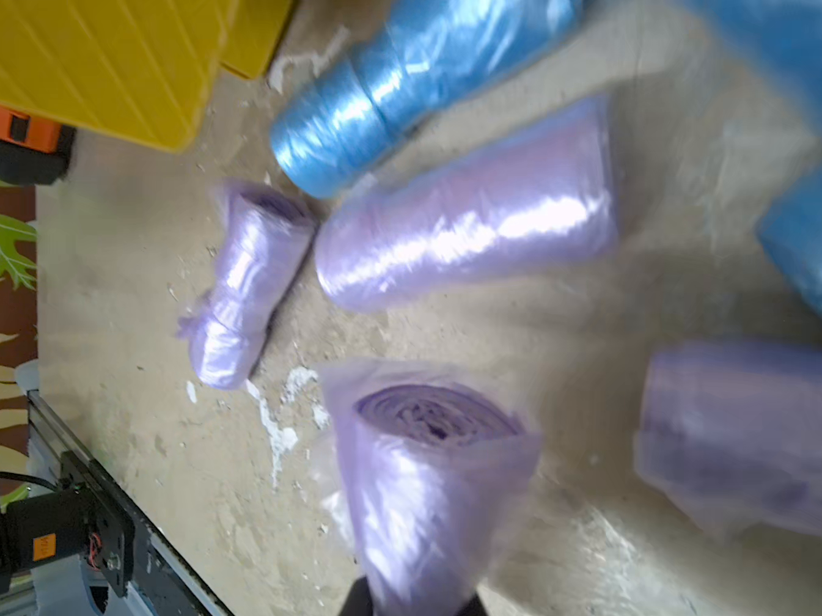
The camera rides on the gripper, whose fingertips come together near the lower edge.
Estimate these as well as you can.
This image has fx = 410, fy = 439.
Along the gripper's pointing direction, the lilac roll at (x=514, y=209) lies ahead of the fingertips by 56 mm.
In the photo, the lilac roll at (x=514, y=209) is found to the right of the gripper.
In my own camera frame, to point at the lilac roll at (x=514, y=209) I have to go up.
